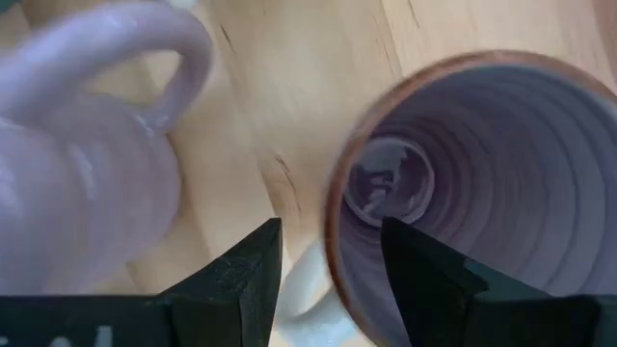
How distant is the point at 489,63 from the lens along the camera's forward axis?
2.96 inches

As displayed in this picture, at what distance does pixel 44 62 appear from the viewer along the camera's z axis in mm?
75

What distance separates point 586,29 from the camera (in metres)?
0.17

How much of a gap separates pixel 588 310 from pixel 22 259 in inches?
4.27

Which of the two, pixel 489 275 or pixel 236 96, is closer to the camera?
pixel 489 275

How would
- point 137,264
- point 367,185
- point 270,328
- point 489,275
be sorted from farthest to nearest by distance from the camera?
point 137,264 > point 367,185 > point 270,328 > point 489,275

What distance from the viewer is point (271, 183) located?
176mm

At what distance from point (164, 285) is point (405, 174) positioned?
0.15 m

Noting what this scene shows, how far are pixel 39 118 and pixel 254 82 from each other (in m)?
0.11

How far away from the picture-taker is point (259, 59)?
0.17 m

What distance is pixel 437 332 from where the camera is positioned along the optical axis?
72mm

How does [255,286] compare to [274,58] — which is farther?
[274,58]

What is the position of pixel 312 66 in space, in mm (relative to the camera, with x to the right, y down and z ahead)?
(4, -60, 171)

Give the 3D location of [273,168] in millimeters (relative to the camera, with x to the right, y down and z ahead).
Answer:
(-18, -4, 176)

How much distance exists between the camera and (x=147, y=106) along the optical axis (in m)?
0.17

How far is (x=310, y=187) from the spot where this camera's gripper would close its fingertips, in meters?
0.07

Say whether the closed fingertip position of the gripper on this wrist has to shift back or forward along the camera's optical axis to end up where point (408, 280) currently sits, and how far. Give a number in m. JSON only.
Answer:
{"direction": "back", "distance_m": 0.024}

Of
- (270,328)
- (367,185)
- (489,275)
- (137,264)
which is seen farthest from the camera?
(137,264)

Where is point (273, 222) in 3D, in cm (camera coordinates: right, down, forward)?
(-1.1, 1.5, 10.1)

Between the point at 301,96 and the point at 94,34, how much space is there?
0.11 m

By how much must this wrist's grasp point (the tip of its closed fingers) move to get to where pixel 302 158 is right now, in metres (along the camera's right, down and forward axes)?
(-0.013, -0.028, 0.067)

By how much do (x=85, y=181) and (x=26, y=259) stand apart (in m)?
0.03

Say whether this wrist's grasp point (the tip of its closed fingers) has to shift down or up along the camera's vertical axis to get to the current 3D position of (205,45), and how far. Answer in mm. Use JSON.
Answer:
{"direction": "up", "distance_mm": 68}

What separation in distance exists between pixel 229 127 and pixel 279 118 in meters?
0.03

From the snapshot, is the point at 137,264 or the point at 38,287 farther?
the point at 137,264

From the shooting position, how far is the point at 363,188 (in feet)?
0.51

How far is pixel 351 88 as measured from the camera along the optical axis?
0.17 meters
